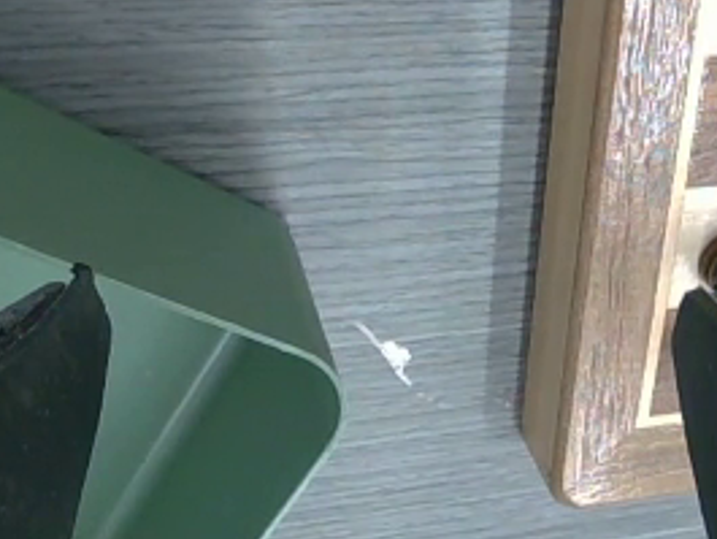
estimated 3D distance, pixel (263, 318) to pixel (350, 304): 6.8 cm.
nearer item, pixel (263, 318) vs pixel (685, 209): Pixel (263, 318).
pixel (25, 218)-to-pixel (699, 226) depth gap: 5.7 cm.
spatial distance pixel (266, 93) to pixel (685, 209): 9.2 cm.
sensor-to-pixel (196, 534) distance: 22.5 cm.
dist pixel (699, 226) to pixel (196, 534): 12.4 cm.
